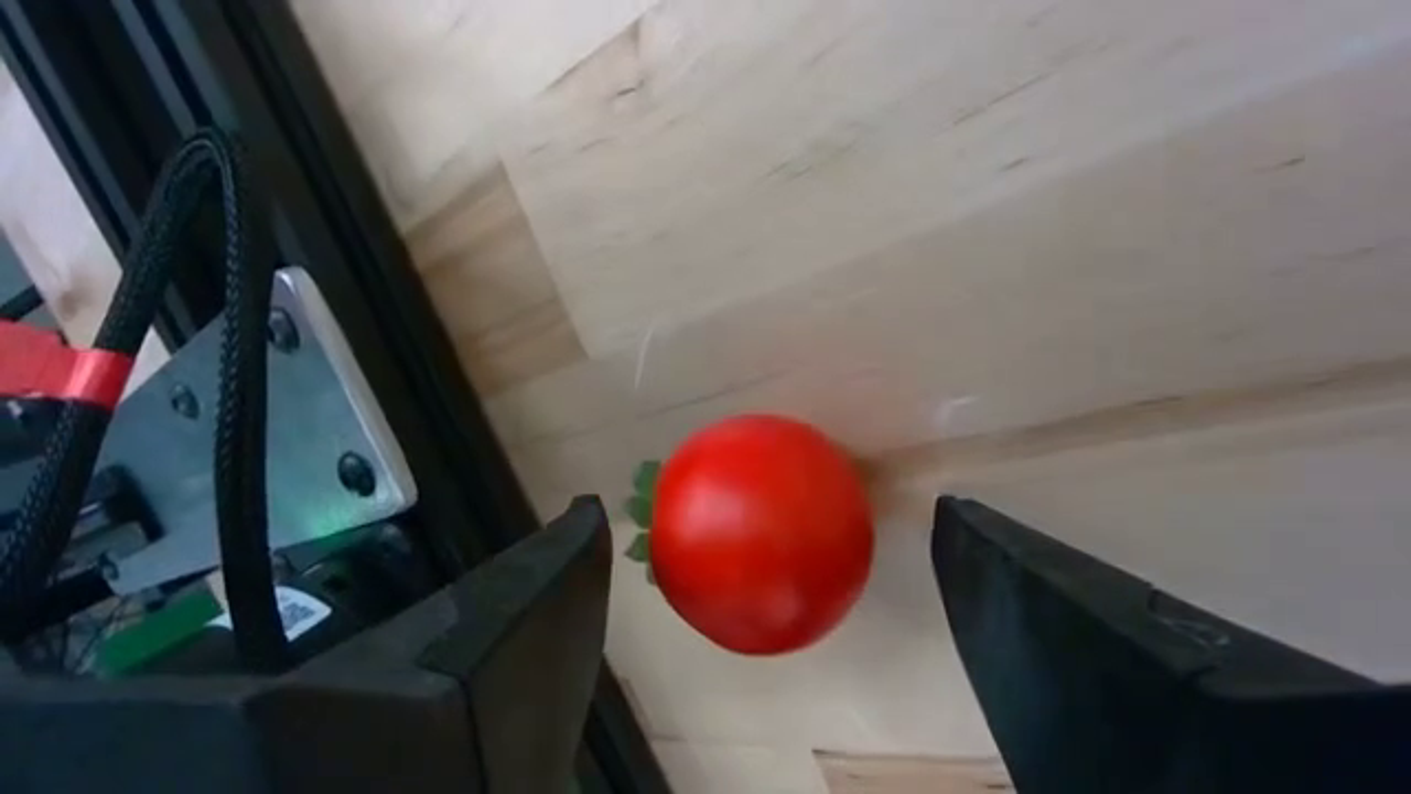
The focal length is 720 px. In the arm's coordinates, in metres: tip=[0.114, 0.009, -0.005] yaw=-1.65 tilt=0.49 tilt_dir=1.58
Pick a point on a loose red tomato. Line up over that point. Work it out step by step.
Loose red tomato: at (759, 532)
Spot straight below the gripper: (777, 528)
Gap right in the image ≈ 0.004 m
Gap up in the image ≈ 0.009 m
Image right, in the arm's axes = (cos(yaw), sin(yaw)) = (cos(-1.65), sin(-1.65)) = (-0.079, -0.997)
Image up, in the arm's axes = (-sin(yaw), cos(yaw)) = (0.997, -0.079)
Move = gap right × image right + gap up × image up = 0.004 × (-0.079, -0.997) + 0.009 × (0.997, -0.079) = (0.009, -0.005) m
New position = tip + move = (0.114, 0.009) + (0.009, -0.005) = (0.123, 0.004) m
Distance to move = √(0.009² + (-0.005)²) = 0.010 m
Lined up before moving (within 0.02 m)? 0.010 < 0.02, so yes
